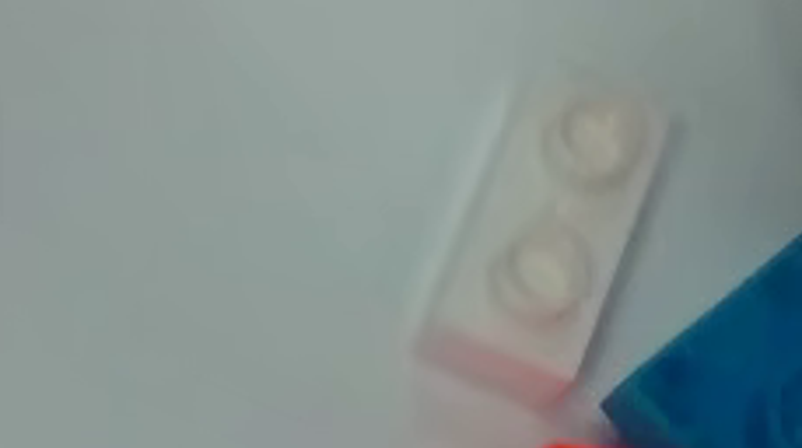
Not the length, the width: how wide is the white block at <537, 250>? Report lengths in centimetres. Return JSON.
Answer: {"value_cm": 1.6}
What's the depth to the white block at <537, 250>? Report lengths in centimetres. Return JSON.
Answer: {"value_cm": 22.0}
